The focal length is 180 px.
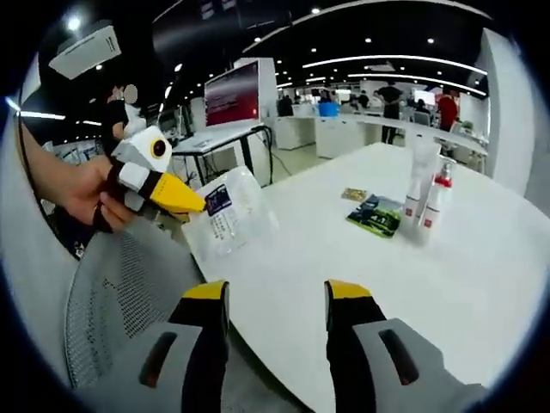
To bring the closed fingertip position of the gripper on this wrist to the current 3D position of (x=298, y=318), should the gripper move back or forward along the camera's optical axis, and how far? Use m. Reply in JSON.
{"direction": "forward", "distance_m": 0.083}

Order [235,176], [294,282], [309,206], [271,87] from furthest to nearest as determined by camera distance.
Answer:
1. [271,87]
2. [309,206]
3. [294,282]
4. [235,176]

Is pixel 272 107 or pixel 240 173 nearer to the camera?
pixel 240 173

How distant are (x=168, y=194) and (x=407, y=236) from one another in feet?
1.326

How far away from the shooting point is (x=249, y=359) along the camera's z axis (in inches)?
6.38

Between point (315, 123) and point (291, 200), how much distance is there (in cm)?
274.5

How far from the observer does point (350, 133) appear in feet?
8.211

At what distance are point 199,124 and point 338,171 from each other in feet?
17.404

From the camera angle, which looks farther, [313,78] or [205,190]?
[313,78]

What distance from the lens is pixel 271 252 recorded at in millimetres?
332

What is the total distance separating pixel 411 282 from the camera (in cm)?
21.9

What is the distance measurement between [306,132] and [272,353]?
393.6cm

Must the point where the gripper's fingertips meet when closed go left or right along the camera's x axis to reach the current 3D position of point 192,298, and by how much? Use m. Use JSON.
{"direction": "left", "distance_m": 0.055}

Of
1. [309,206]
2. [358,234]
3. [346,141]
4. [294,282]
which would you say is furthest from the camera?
[346,141]

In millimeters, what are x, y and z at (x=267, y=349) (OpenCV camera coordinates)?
(-11, 183, 173)

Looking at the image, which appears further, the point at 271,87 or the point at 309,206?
the point at 271,87

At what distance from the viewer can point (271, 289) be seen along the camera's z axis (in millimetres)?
259

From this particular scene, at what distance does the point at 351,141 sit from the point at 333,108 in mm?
680

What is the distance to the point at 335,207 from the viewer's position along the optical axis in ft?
1.446

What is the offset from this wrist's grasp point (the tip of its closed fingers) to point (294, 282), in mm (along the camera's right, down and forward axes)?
(16, 69, 139)

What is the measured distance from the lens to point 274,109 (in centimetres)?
391.1

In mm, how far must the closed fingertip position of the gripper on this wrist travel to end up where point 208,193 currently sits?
96

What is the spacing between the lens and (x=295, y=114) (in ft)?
10.482

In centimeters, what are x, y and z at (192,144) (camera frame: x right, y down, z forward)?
(-27.1, -18.8, 51.7)

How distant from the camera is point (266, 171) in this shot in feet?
7.403

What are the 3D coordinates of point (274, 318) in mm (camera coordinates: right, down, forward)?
(-3, 158, 214)

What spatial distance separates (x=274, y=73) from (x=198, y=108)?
2409mm
